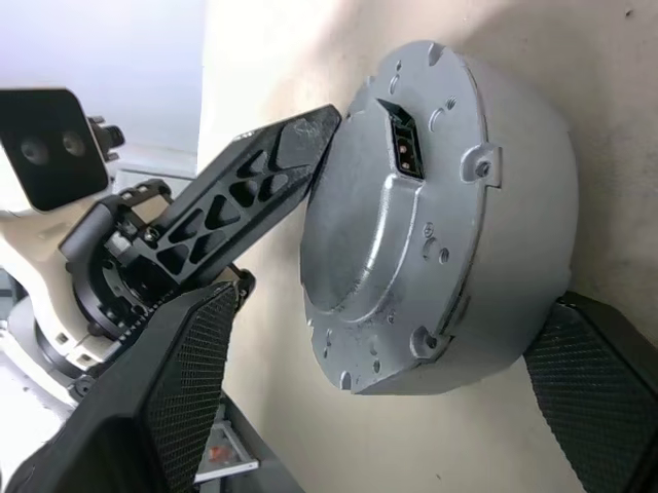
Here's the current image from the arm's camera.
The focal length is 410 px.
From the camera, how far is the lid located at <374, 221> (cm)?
~8.7cm
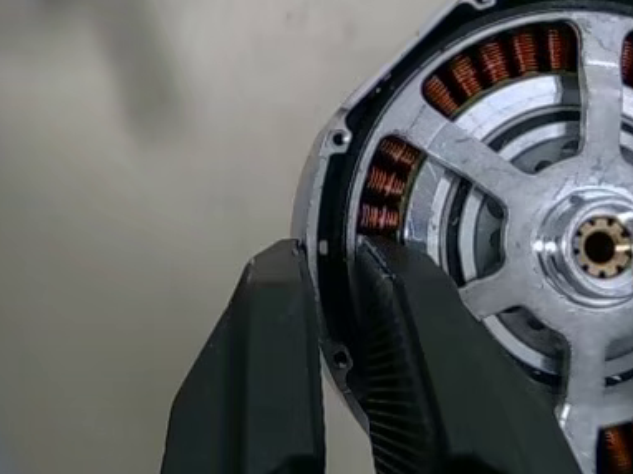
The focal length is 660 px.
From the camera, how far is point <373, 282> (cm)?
~8.6cm
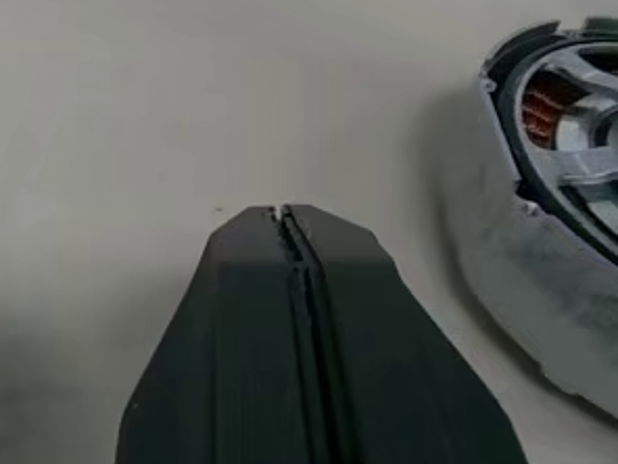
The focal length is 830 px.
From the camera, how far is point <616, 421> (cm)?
~13.7cm
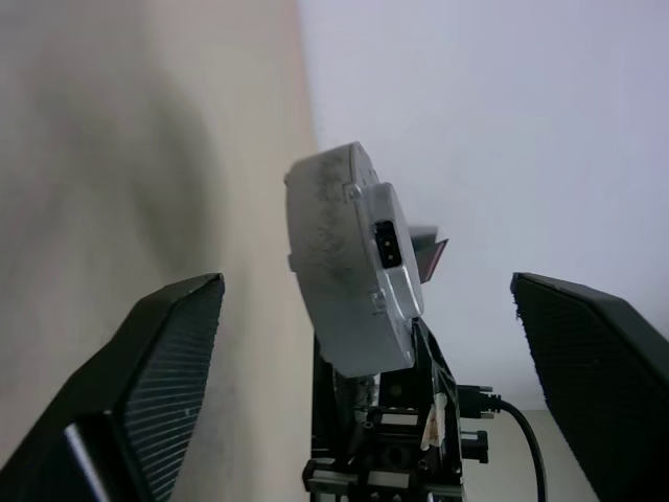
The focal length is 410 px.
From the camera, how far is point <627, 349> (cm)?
~6.3cm
